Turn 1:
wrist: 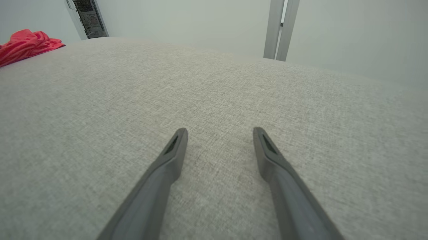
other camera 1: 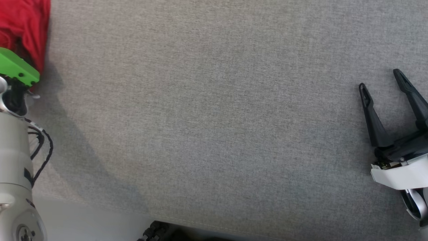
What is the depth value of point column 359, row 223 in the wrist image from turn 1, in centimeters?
About 7.3 centimeters
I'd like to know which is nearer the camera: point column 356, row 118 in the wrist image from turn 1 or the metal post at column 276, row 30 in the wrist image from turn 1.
Point column 356, row 118 in the wrist image from turn 1
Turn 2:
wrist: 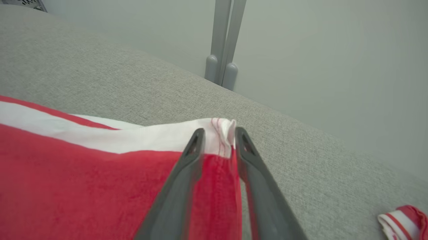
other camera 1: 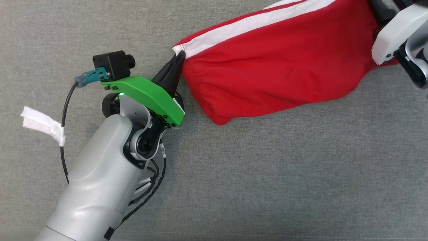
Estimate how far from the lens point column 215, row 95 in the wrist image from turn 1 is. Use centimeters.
About 15.7 centimeters
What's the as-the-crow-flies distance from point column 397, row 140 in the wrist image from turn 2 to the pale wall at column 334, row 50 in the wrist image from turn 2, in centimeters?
About 31.3 centimeters
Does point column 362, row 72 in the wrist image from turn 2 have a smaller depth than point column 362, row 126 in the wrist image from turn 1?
No
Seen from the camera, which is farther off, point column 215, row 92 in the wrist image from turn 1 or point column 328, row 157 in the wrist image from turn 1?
Point column 215, row 92 in the wrist image from turn 1
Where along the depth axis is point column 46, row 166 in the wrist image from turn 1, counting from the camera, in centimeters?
About 10.4 centimeters
